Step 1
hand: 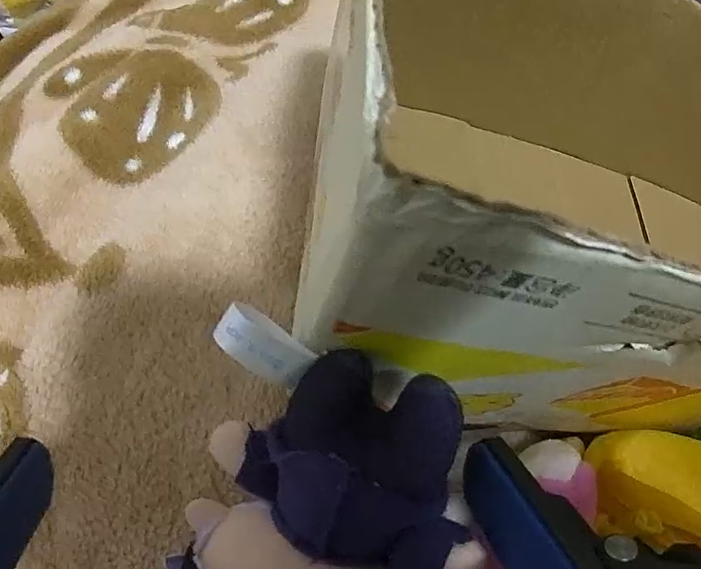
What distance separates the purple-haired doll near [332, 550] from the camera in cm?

Close to 9.7 cm.

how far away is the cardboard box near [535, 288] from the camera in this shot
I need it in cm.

Looks like 7.6 cm.

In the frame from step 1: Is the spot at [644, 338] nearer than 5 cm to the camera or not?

no

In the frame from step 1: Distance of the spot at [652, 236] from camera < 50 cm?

yes

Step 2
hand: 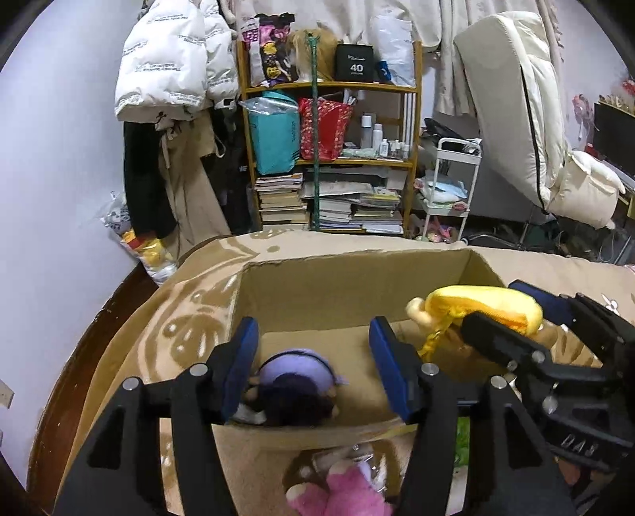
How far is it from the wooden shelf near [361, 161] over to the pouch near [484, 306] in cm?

I get 92.2 cm.

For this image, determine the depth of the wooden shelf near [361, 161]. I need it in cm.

Maybe 92.2 cm.

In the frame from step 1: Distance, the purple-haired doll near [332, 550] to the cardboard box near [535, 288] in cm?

Looks like 6.8 cm.

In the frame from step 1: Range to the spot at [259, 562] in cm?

Around 10.0 cm.

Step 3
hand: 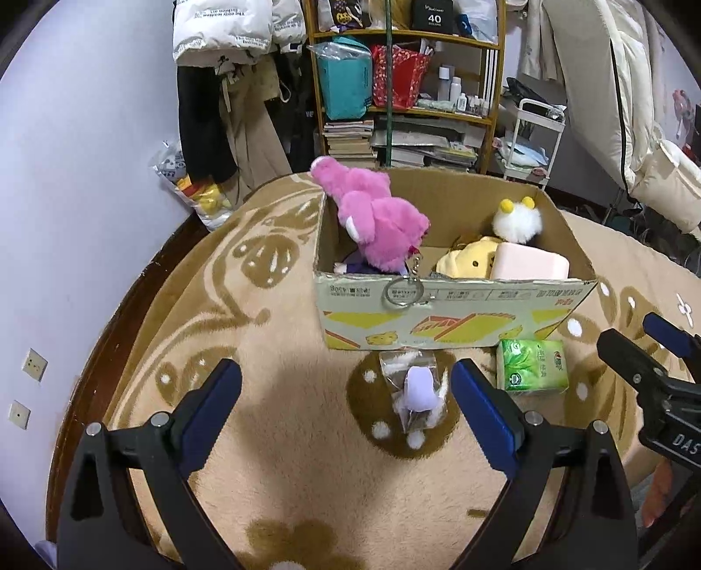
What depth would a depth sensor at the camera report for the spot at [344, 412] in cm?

It's about 22.0 cm away.

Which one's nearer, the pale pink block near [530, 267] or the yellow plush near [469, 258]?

The pale pink block is closer to the camera.

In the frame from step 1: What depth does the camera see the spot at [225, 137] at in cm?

It's about 22.0 cm away.

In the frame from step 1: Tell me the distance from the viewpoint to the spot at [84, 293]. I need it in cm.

Somewhere near 16.9 cm.

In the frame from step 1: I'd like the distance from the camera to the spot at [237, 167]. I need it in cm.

The camera is 21.1 cm from the spot at [237, 167].

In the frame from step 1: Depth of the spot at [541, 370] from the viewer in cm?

It's about 11.1 cm away.

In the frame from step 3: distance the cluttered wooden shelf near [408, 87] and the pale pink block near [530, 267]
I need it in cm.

About 88.9 cm.

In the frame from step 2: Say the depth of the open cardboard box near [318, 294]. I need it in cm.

The depth is 24.2 cm.

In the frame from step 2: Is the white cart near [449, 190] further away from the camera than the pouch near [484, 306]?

yes

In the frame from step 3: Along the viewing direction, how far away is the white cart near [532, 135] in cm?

About 82.4 cm.

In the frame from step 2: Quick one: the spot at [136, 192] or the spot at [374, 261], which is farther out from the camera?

The spot at [136, 192], it's more distant.

